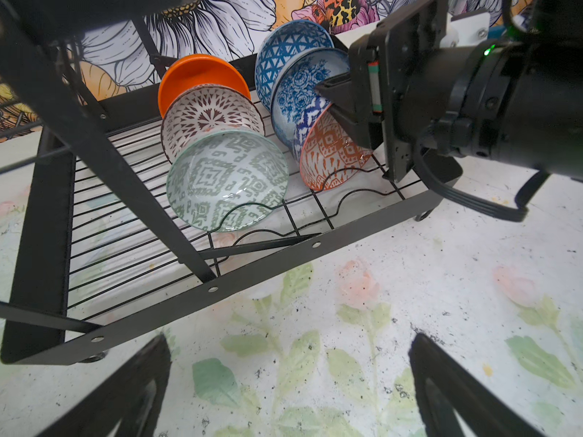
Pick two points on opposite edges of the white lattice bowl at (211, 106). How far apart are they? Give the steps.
Actual span ≈ 10.2 cm
Edge pixels: (161, 132), (251, 103)
Span in pixels = √((251 − 161)² + (132 − 103)²) = 95 px
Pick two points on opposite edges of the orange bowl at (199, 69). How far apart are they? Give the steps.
Actual span ≈ 9.8 cm
Edge pixels: (158, 90), (238, 72)
Span in pixels = √((238 − 158)² + (90 − 72)²) = 82 px
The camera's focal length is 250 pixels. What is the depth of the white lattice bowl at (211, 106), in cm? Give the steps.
Depth = focal length × actual span ÷ span in pixels = 250 × 10.2 ÷ 95 = 26.8 cm
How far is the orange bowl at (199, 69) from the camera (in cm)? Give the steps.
Depth = focal length × actual span ÷ span in pixels = 250 × 9.8 ÷ 82 = 29.9 cm
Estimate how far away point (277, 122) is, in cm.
27.9
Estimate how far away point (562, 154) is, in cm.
11.0
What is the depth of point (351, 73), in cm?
16.0
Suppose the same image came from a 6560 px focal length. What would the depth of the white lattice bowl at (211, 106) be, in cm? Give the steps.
Depth = focal length × actual span ÷ span in pixels = 6560 × 10.2 ÷ 95 = 704.3 cm
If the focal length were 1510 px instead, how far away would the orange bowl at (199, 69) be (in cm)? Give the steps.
Depth = focal length × actual span ÷ span in pixels = 1510 × 9.8 ÷ 82 = 180.5 cm
